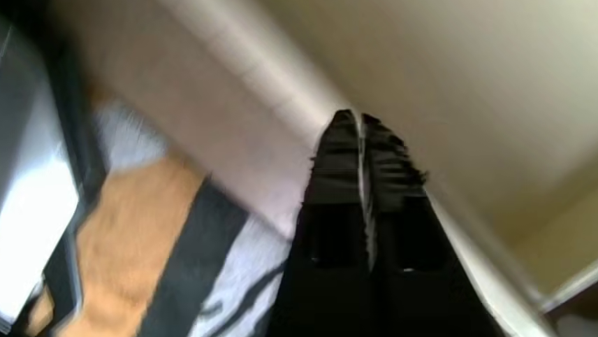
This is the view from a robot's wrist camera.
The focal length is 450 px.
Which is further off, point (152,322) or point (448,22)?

point (152,322)

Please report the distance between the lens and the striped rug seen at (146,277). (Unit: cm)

about 70.9 cm

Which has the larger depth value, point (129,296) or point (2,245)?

point (129,296)

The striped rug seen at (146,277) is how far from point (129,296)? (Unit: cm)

about 3.7 cm

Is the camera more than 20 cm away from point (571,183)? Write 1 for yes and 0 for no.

1

